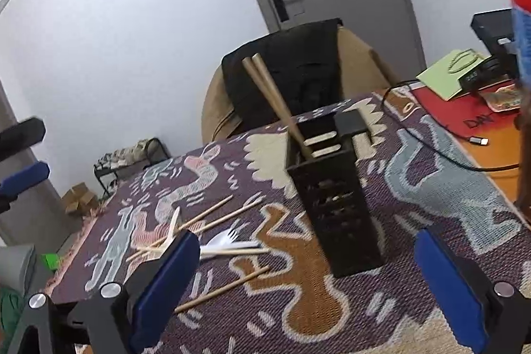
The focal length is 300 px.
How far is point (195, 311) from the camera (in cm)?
25.1
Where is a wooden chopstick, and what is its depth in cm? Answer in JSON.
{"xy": [251, 276], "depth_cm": 27.4}
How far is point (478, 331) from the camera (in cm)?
5.6
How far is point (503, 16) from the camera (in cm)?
35.1
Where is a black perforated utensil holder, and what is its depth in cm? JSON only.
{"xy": [328, 186], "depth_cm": 19.8}
